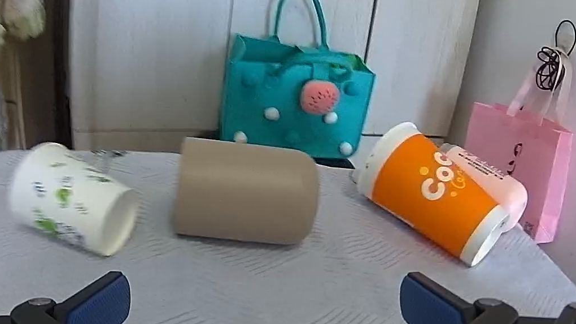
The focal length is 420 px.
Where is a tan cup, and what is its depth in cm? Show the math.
Position in the image: (238, 191)
Opposite edges: (177, 185), (318, 200)
Apparent span = √((318 − 177)² + (200 − 185)²) = 142 px
Actual span ≈ 10.3 cm
Depth = focal length × actual span ÷ apparent span = 420 × 10.3 ÷ 142 = 30.5 cm
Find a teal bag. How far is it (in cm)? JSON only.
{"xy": [291, 97], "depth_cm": 78.0}
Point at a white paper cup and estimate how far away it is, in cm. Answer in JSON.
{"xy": [62, 197], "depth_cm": 26.3}
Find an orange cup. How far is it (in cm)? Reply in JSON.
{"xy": [414, 181], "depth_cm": 35.3}
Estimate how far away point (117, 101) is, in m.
0.893
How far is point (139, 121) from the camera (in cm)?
92.9
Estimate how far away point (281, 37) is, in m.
0.912
